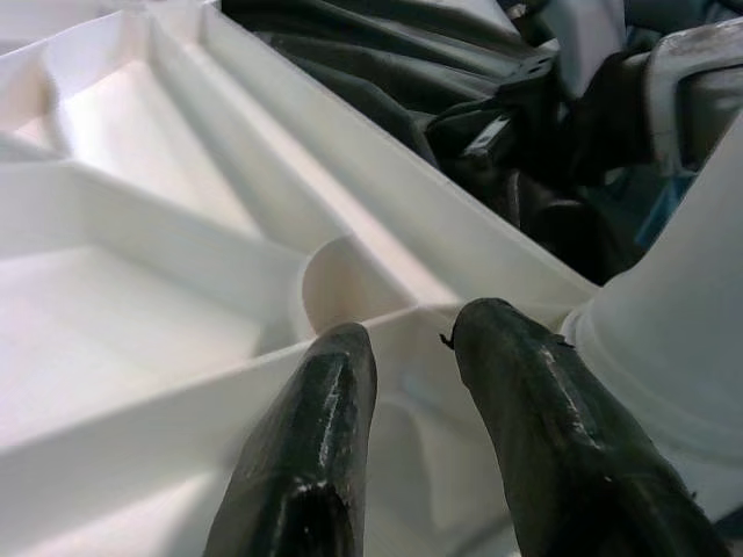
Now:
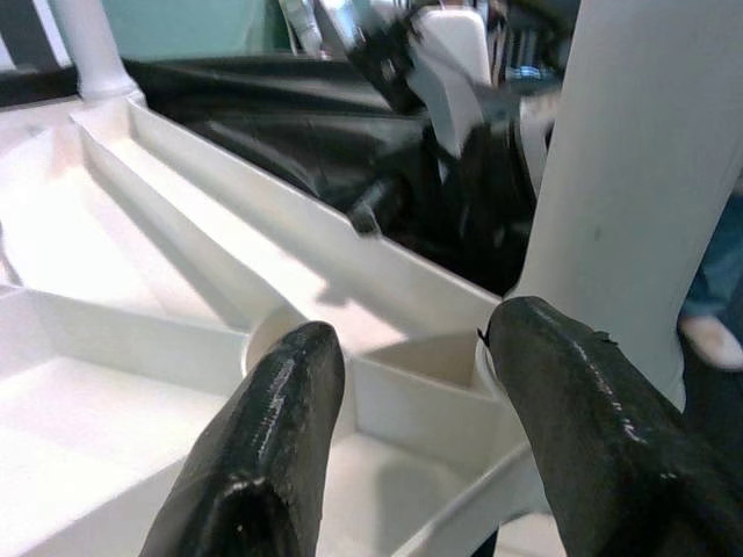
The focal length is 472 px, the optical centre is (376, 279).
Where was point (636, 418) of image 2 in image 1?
on the gripper
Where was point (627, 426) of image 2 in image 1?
on the gripper
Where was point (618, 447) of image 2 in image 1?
on the gripper
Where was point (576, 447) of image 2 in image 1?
on the gripper
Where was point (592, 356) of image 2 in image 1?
on the gripper
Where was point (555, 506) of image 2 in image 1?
on the gripper
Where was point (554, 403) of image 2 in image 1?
on the gripper
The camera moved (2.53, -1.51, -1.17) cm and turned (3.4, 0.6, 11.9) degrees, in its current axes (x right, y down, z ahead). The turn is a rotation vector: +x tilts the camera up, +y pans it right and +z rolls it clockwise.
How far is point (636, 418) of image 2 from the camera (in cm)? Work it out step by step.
In image 1: it moves with the camera, so can't triangulate
Estimated depth ≈ 6.2 cm
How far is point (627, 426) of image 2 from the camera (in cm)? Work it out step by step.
In image 1: it moves with the camera, so can't triangulate
Estimated depth ≈ 6.1 cm
